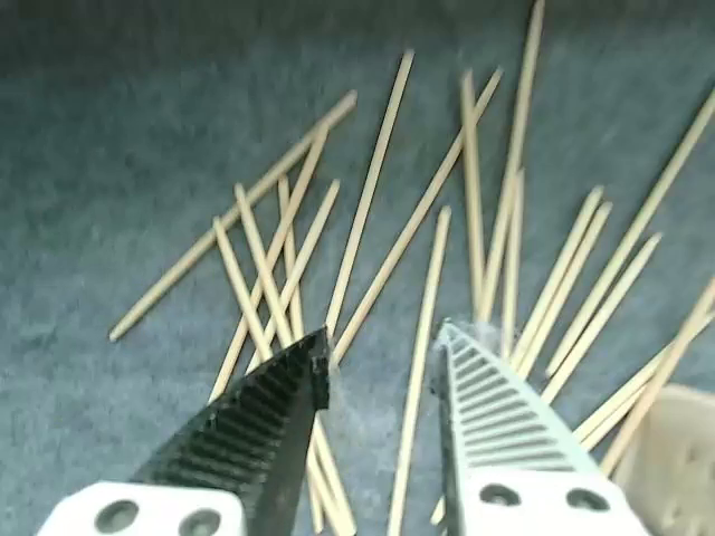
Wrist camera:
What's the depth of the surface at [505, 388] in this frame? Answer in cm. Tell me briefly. Looks like 10.2 cm.
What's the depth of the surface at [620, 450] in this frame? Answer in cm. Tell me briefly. Looks like 25.4 cm.
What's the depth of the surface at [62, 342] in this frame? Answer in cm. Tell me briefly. Looks like 26.7 cm.
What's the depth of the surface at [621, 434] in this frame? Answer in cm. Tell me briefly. Looks like 25.4 cm.
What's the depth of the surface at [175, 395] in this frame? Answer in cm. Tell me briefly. Looks like 26.4 cm.
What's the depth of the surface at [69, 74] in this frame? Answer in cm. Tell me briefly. Looks like 26.7 cm.
